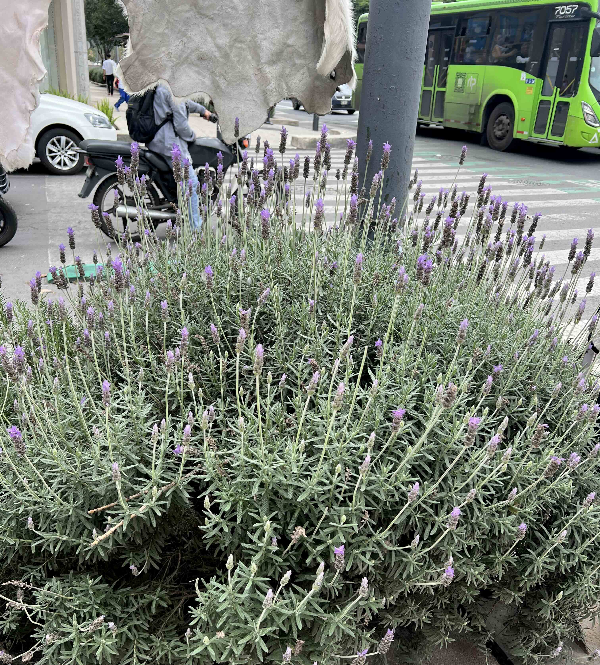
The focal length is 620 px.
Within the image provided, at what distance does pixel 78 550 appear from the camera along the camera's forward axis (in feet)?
6.26

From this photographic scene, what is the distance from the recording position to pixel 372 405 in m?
2.25

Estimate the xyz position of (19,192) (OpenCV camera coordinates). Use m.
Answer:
(-4.62, -2.29, 10.15)

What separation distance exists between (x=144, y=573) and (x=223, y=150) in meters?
5.91

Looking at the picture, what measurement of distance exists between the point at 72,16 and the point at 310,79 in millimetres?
17131

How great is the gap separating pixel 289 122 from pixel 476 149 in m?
6.50

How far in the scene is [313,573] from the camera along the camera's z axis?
2.02 m

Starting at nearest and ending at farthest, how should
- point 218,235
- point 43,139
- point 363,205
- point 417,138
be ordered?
point 218,235 < point 363,205 < point 43,139 < point 417,138

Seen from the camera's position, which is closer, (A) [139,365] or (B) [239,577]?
(B) [239,577]

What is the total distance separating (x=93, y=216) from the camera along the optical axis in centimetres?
320

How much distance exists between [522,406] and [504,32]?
54.5 feet

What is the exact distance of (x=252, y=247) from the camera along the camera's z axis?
121 inches

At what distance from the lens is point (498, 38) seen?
1656 cm

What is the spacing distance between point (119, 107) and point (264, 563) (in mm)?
26175

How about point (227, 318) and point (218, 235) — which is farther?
point (218, 235)

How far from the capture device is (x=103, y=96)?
101 feet

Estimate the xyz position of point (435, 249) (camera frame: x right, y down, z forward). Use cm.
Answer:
(94, -57, 430)

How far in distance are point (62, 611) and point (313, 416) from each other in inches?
39.3

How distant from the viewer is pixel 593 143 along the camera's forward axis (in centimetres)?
1466

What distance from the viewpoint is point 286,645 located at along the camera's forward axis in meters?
1.85

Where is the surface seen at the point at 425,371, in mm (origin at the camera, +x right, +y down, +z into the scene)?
(498, 154, 2449)

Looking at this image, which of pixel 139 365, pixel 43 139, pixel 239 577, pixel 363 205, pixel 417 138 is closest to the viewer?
pixel 239 577

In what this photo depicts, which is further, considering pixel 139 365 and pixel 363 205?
pixel 363 205
